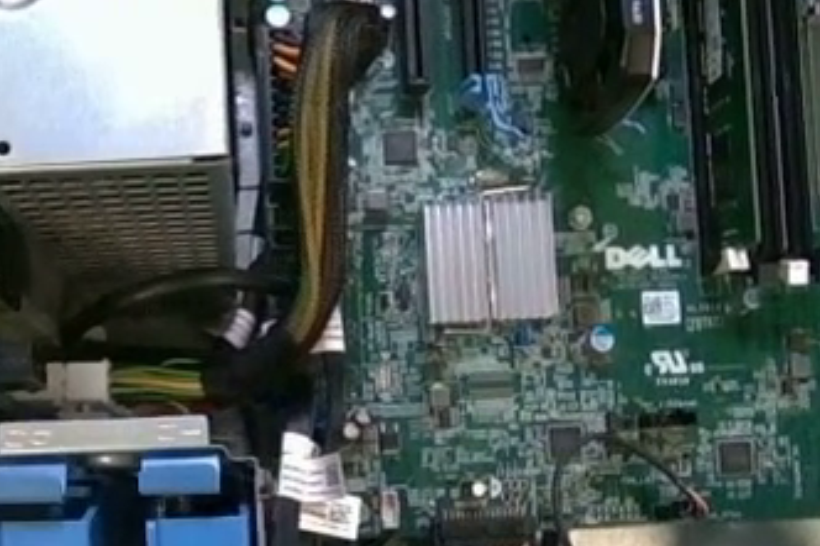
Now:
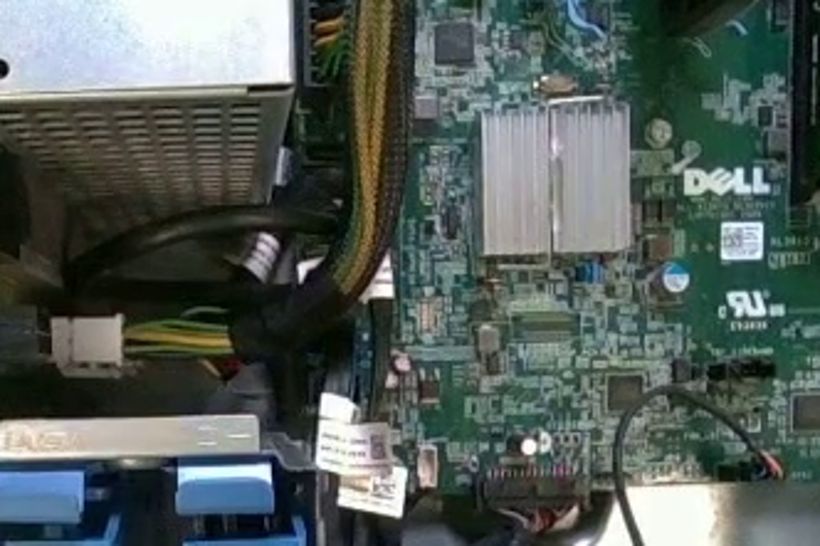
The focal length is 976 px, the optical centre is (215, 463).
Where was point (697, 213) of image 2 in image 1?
[619, 284]
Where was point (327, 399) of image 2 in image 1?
[288, 436]
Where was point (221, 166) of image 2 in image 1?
[187, 236]
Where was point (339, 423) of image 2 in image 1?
[299, 457]
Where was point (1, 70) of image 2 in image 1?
[4, 149]
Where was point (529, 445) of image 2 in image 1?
[479, 488]
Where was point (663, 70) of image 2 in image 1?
[581, 165]
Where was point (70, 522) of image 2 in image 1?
[54, 502]
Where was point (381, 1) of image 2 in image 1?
[318, 104]
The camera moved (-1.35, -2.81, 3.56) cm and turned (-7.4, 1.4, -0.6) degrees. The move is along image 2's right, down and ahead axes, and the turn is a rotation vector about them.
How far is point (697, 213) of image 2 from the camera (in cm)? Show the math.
Same point in image 1: (619, 284)
Lens distortion: small
Corrected for the turn = (619, 284) rotated by (7.4, -1.4, 0.6) degrees = (606, 157)
Parallax in x = 606 − 697 = -91 px
Pixels from centre = 606 − 215 = 391 px
Depth = (focal length × move right − pixels from centre × move ahead) / parallax = (976 × (-1.35) − 391 × 3.56) / (-91) = (-1317.6 − 1391.96) / (-91) = -2709.56 / (-91) = 29.8 cm
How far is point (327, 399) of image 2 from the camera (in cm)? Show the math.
Same point in image 1: (288, 436)
Lens distortion: small
Corrected for the turn = (288, 436) rotated by (7.4, -1.4, 0.6) degrees = (266, 309)
Parallax in y = 309 − 399 = -90 px
Pixels from centre = 309 − 463 = -154 px
Depth = (focal length × move down − pixels from centre × move ahead) / parallax = (976 × (-2.81) − (-154) × 3.56) / (-90) = (-2742.56 − (-548.24)) / (-90) = -2194.32 / (-90) = 24.4 cm
